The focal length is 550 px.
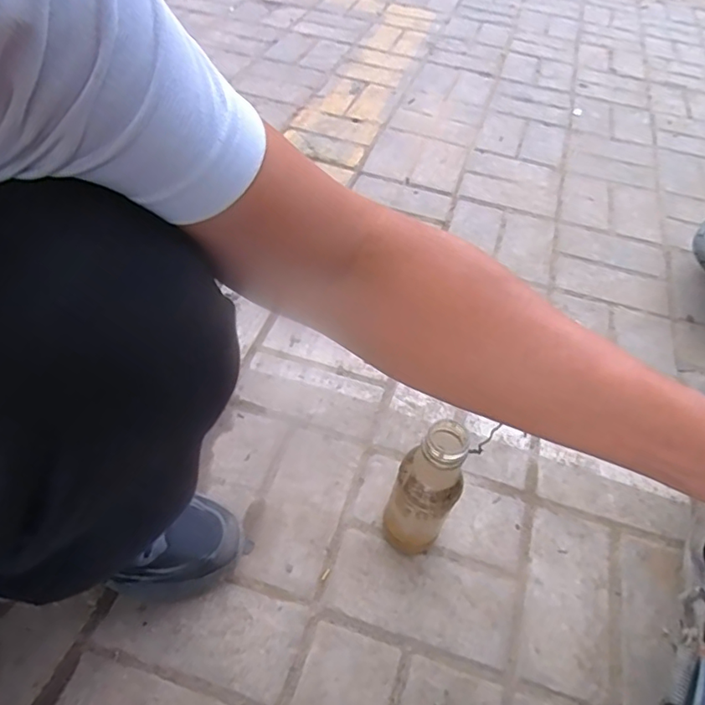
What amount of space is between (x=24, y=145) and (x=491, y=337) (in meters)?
0.220

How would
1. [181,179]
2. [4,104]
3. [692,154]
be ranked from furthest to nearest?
[692,154] → [181,179] → [4,104]

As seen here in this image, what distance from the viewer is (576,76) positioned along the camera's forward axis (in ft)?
4.810

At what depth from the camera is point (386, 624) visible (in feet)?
1.800

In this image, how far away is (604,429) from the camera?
28.5 cm

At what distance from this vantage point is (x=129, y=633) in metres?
0.525

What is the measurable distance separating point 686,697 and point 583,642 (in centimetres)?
22.1

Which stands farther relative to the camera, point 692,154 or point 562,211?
point 692,154

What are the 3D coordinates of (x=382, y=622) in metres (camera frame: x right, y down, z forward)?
(0.030, 0.269, 0.549)

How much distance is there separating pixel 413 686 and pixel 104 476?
1.355ft

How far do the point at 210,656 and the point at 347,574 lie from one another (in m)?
0.150

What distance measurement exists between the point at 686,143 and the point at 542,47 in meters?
0.557

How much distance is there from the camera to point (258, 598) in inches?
21.77

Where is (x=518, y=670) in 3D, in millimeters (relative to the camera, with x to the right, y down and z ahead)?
(159, 304, 528)

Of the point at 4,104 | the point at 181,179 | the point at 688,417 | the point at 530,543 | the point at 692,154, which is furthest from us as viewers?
the point at 692,154

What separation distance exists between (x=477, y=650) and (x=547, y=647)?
71mm

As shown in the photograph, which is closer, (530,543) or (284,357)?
(530,543)

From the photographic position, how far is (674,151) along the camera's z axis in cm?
125.2

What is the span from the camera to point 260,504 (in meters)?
0.621

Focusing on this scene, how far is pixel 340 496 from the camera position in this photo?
633 mm

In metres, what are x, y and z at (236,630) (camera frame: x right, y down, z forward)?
(-0.112, 0.268, 0.533)

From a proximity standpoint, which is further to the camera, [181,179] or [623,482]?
[623,482]

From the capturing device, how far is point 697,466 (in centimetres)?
27.0
